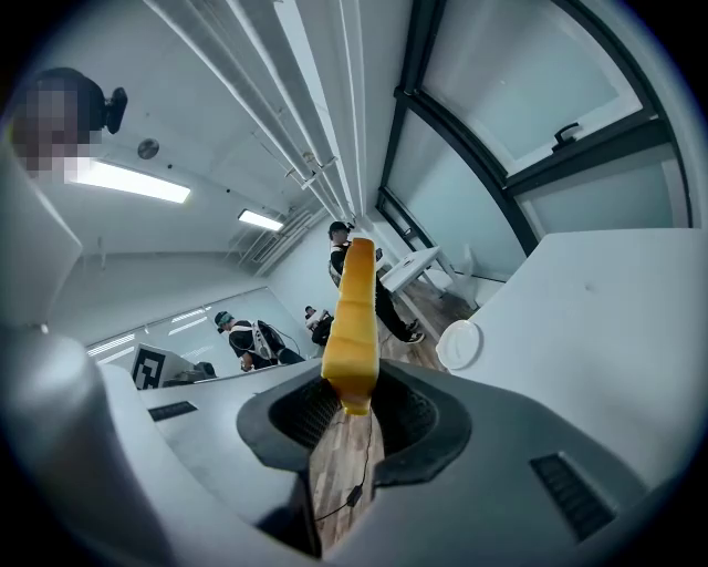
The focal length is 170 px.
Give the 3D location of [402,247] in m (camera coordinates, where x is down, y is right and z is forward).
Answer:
(-0.677, 0.943, 3.267)

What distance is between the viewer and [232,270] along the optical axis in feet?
11.670

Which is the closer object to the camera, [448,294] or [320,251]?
[448,294]

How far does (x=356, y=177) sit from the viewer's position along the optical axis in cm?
203.2

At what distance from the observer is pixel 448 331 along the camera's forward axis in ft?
1.554

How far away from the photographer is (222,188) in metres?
2.021

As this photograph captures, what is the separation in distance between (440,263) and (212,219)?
3579 mm

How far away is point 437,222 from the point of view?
5.838 ft

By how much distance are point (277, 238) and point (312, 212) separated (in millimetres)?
1136

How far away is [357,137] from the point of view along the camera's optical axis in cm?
109.9

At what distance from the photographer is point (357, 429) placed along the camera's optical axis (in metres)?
1.242

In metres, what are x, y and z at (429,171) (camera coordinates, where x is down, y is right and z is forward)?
(-0.941, 0.637, 1.213)

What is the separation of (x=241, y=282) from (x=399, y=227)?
3.817 meters

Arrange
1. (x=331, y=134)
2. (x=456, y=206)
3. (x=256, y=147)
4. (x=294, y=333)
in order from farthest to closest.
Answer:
(x=294, y=333) > (x=256, y=147) > (x=456, y=206) > (x=331, y=134)

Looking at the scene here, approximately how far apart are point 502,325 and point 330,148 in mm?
1567

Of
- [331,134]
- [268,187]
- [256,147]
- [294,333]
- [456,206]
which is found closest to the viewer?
[331,134]

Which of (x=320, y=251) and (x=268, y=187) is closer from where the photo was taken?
(x=268, y=187)

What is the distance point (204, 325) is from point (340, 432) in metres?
2.657

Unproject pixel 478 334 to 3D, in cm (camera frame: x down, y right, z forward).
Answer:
(14.0, 32.0, 36.7)

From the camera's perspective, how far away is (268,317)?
3.719 metres

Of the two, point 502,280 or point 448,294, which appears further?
point 448,294

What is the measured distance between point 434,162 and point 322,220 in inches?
144.45

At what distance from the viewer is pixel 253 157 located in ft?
6.074
